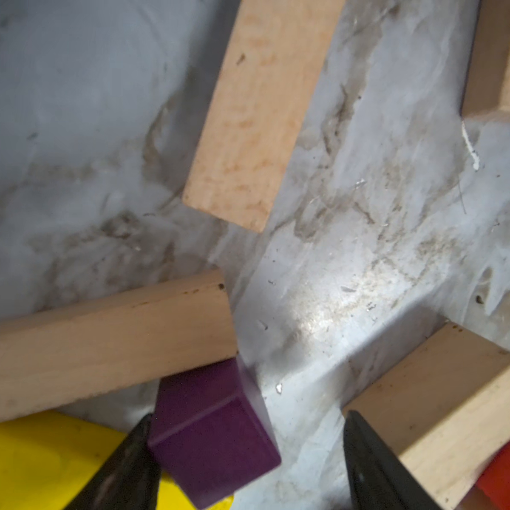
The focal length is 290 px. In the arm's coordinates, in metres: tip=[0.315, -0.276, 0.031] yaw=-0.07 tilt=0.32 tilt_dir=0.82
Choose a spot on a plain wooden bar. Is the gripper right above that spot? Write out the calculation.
Plain wooden bar: at (97, 345)
Going straight down, the gripper lands at: (255, 425)
Offset right in the image ≈ -0.043 m
Offset up in the image ≈ 0.032 m
Image right, in the arm's axes = (cos(yaw), sin(yaw)) = (cos(-0.07), sin(-0.07)) = (0.998, -0.070)
Image up, in the arm's axes = (-sin(yaw), cos(yaw)) = (0.070, 0.998)
Move = offset right × image right + offset up × image up = -0.043 × (0.998, -0.070) + 0.032 × (0.070, 0.998) = (-0.041, 0.035) m
Goal = tip + move = (0.315, -0.276) + (-0.041, 0.035) = (0.274, -0.241) m
Length of the move = √((-0.041)² + 0.035²) = 0.054 m
Lined up (within 0.02 m)? 0.054 ≥ 0.02, so no
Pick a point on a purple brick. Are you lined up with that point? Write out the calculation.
Purple brick: at (213, 433)
Going straight down, the gripper lands at: (255, 425)
Offset right in the image ≈ -0.014 m
Offset up in the image ≈ 0.012 m (measured in the arm's xy plane; from this camera angle, the point appears below the landing spot)
Image right, in the arm's axes = (cos(yaw), sin(yaw)) = (cos(-0.07), sin(-0.07)) = (0.998, -0.070)
Image up, in the arm's axes = (-sin(yaw), cos(yaw)) = (0.070, 0.998)
Move = offset right × image right + offset up × image up = -0.014 × (0.998, -0.070) + 0.012 × (0.070, 0.998) = (-0.013, 0.013) m
Goal = tip + move = (0.315, -0.276) + (-0.013, 0.013) = (0.302, -0.263) m
Length of the move = √((-0.013)² + 0.013²) = 0.018 m
Lined up (within 0.02 m)? 0.018 < 0.02, so yes
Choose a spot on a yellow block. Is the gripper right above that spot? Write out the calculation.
Yellow block: at (28, 459)
Going straight down, the gripper lands at: (255, 425)
Offset right in the image ≈ -0.067 m
Offset up in the image ≈ -0.001 m
Image right, in the arm's axes = (cos(yaw), sin(yaw)) = (cos(-0.07), sin(-0.07)) = (0.998, -0.070)
Image up, in the arm's axes = (-sin(yaw), cos(yaw)) = (0.070, 0.998)
Move = offset right × image right + offset up × image up = -0.067 × (0.998, -0.070) + (-0.001) × (0.070, 0.998) = (-0.067, 0.004) m
Goal = tip + move = (0.315, -0.276) + (-0.067, 0.004) = (0.248, -0.272) m
Length of the move = √((-0.067)² + 0.004²) = 0.067 m
Lined up (within 0.02 m)? 0.067 ≥ 0.02, so no
